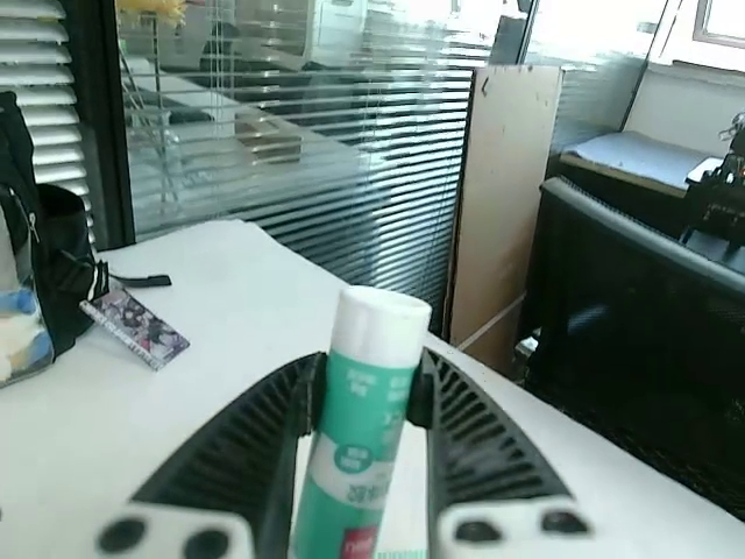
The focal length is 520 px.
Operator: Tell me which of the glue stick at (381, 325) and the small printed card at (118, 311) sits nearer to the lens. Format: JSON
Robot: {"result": "glue stick"}
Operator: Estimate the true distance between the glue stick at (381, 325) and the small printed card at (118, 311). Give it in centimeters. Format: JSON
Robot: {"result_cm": 49.4}
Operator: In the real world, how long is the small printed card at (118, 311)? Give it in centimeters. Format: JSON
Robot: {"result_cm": 9.8}
